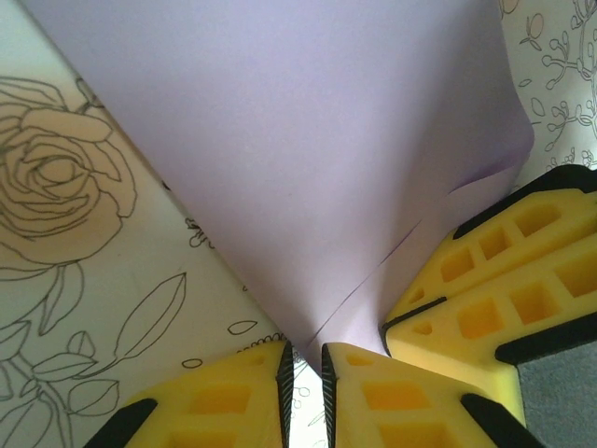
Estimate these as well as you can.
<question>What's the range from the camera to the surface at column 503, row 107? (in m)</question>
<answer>0.111 m.</answer>
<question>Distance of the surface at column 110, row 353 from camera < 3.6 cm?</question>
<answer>No.</answer>
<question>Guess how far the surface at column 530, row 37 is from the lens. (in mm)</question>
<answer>109 mm.</answer>
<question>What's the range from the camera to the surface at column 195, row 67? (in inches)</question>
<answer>2.5 in.</answer>
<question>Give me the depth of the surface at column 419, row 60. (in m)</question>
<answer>0.089 m.</answer>
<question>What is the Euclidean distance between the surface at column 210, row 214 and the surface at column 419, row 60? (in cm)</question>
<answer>6.3 cm.</answer>
